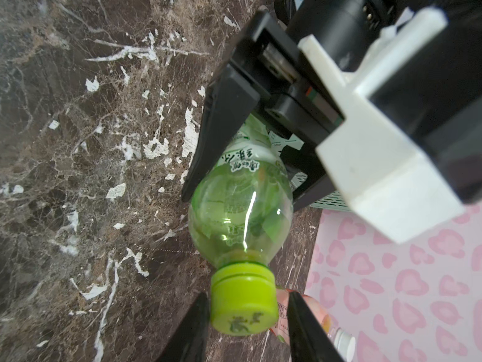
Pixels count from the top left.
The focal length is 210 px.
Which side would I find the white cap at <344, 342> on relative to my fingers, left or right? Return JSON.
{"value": "right"}
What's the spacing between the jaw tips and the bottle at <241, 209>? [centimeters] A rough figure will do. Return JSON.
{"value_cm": 4}
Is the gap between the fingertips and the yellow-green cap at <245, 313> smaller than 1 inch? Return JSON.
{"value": true}
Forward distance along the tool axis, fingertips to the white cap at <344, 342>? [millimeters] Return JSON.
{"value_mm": 88}
